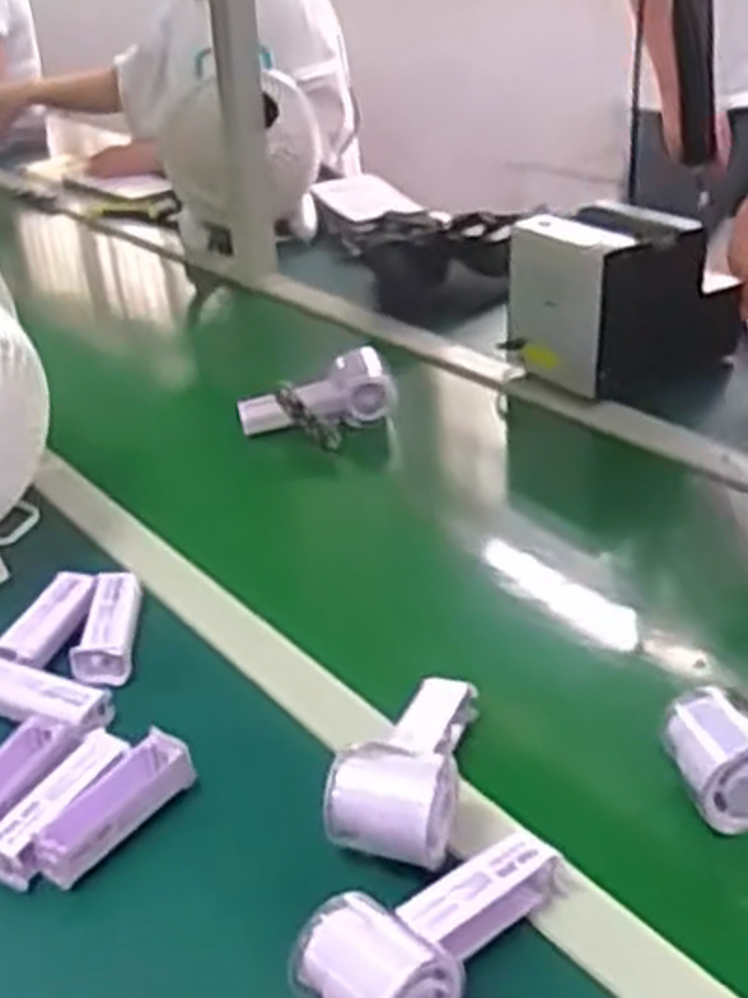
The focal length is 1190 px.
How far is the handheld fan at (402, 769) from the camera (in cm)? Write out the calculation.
Edges: (428, 677), (391, 861)
True size ≈ 10.8 cm
Apparent size = sqrt((428 - 391)^2 + (861 - 677)^2) = 188 px
Depth = focal length * true size / apparent size = 1190 * 10.8 / 188 = 68.4 cm
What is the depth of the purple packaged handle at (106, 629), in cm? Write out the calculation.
Edges: (116, 571), (99, 687)
True size ≈ 8.1 cm
Apparent size = sqrt((116 - 99)^2 + (687 - 571)^2) = 117 px
Depth = focal length * true size / apparent size = 1190 * 8.1 / 117 = 82.4 cm
